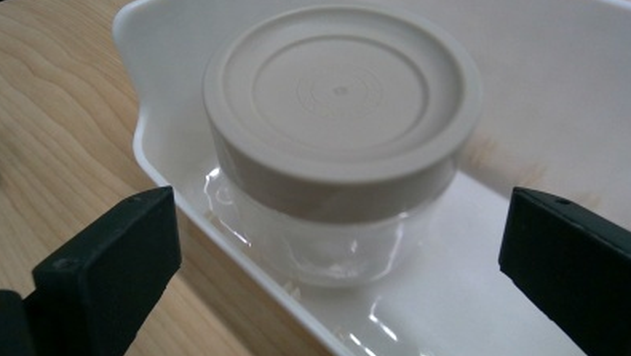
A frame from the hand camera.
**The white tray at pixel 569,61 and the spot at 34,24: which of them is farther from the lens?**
spot at 34,24

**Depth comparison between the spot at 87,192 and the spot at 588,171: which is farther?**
spot at 87,192

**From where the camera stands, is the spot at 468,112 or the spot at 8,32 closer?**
spot at 468,112

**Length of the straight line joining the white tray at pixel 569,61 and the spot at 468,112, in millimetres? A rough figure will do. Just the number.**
83

